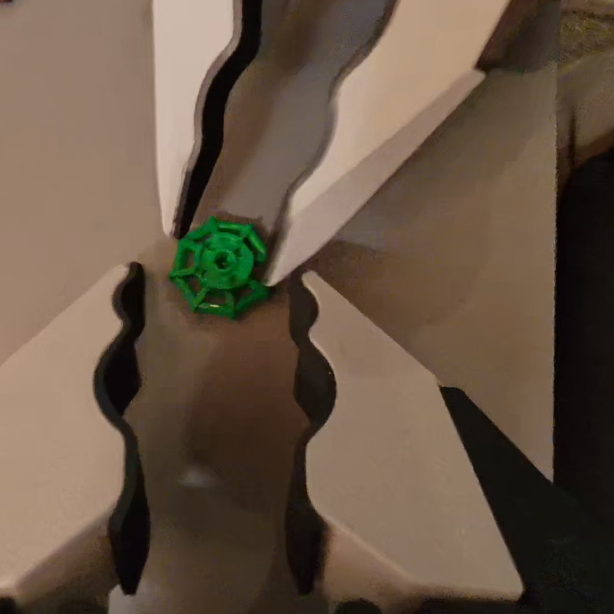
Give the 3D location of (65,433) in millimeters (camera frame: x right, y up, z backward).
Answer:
(-38, -20, -78)

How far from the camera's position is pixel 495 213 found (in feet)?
0.572

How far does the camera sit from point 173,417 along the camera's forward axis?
141mm

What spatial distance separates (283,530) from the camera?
139 millimetres

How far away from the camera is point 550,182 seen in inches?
7.08

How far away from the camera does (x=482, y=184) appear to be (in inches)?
6.93

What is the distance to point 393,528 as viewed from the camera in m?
0.071

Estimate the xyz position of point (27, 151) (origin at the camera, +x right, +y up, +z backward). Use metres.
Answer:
(-0.085, 0.047, -0.153)

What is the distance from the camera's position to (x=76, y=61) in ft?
0.536

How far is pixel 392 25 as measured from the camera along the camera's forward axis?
108mm

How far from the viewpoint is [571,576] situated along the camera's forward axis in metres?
0.069
